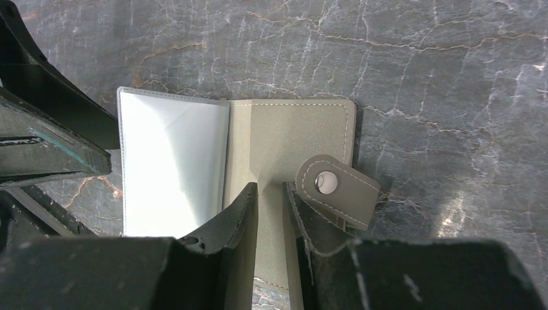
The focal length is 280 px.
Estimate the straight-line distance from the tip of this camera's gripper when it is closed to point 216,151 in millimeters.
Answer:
40

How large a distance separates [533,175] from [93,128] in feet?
0.822

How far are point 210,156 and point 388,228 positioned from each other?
0.102 metres

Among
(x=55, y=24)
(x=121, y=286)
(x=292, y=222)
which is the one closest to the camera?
(x=121, y=286)

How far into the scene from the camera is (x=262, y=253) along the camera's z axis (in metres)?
0.159

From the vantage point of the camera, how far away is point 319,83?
14.9cm

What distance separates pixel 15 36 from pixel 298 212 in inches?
8.30

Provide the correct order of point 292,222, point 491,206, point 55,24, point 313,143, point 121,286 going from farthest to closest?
1. point 55,24
2. point 313,143
3. point 491,206
4. point 292,222
5. point 121,286

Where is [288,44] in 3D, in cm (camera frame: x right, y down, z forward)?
(0.9, -6.4, 15.8)

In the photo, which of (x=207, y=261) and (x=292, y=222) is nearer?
(x=207, y=261)

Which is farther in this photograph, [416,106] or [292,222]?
[416,106]

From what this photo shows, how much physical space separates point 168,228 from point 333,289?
0.144 metres

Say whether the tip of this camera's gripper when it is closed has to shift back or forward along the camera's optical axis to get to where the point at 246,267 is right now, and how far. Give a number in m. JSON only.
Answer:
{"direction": "back", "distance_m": 0.062}

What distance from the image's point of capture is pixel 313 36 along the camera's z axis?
0.151m

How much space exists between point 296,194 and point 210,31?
0.128 m

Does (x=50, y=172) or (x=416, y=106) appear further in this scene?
(x=50, y=172)

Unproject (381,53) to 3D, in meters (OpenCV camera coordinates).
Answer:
(0.053, -0.050, 0.135)

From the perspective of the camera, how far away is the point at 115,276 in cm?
3.1

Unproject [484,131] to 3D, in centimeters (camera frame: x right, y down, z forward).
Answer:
(8.9, -1.0, 11.6)

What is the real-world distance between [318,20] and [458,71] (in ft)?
0.241

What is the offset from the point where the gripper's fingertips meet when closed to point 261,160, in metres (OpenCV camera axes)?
(-0.005, -0.015, 0.010)

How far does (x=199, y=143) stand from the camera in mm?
159

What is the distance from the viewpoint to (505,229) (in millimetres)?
112

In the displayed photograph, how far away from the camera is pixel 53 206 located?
27.5cm

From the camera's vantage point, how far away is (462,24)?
0.396 feet

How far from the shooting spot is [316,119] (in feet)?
0.480

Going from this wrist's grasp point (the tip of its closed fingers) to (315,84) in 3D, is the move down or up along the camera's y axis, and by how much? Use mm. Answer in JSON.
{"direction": "up", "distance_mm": 56}
